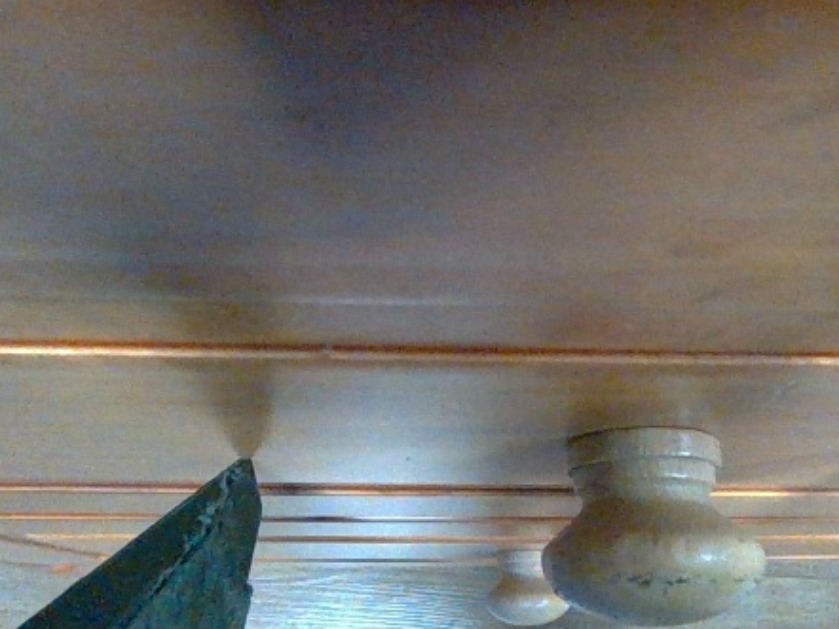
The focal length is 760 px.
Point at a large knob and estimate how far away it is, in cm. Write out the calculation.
Pixel: (652, 529)
Edge pixels: (653, 428), (653, 624)
Apparent size = 624 - 428 = 196 px
Physical size ≈ 2.2 cm
Depth = focal length * physical size / apparent size = 760 * 2.2 / 196 = 8.5 cm
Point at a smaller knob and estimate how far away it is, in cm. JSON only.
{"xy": [526, 601], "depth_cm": 22.1}
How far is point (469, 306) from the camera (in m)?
0.060
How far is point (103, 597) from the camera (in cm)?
7.3
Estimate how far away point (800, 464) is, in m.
0.109
